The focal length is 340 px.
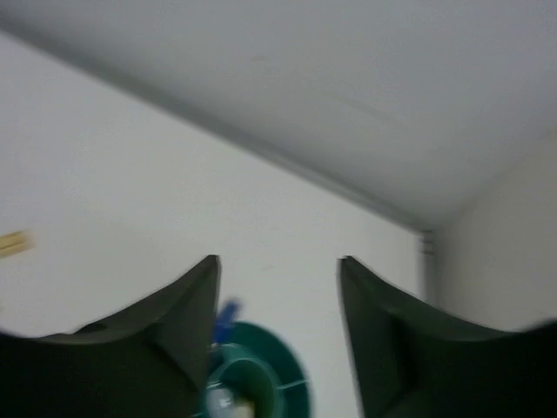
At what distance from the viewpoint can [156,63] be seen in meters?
0.639

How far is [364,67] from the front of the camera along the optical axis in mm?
562

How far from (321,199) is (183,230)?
26.7cm

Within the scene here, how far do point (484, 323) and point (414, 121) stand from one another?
351 millimetres

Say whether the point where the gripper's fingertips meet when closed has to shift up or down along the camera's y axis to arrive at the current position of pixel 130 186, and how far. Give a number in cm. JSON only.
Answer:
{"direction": "up", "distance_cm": 6.0}

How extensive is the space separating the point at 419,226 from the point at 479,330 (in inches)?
28.12

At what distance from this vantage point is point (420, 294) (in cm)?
59.3

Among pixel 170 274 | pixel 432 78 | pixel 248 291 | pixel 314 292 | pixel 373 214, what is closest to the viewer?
pixel 170 274

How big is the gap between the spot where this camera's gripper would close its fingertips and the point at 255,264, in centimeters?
36.0

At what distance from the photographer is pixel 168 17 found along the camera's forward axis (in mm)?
576

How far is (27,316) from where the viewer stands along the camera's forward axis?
0.357 m

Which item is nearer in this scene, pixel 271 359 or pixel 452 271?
pixel 271 359

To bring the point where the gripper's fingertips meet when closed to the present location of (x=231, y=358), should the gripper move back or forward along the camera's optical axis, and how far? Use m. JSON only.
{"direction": "forward", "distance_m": 0.161}

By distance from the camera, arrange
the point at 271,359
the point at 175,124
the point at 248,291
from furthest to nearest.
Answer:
the point at 175,124
the point at 248,291
the point at 271,359

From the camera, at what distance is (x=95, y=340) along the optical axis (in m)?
0.060

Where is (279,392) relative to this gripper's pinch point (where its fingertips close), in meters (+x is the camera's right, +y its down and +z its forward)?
(-0.002, 0.147, 0.171)

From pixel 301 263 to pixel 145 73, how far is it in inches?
18.63

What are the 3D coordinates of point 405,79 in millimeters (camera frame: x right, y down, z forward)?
(198, -220, 559)

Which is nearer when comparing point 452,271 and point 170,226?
point 170,226

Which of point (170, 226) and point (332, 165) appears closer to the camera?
point (170, 226)

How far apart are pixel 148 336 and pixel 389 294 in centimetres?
6.4

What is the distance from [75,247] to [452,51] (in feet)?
1.952

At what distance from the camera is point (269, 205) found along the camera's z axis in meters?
0.584

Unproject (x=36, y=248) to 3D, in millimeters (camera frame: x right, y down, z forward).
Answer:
(-293, 42, 399)

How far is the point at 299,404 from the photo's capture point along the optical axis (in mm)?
324

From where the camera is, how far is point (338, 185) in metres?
0.708

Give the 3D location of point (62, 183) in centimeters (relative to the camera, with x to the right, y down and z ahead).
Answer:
(-30.3, -4.1, 46.1)
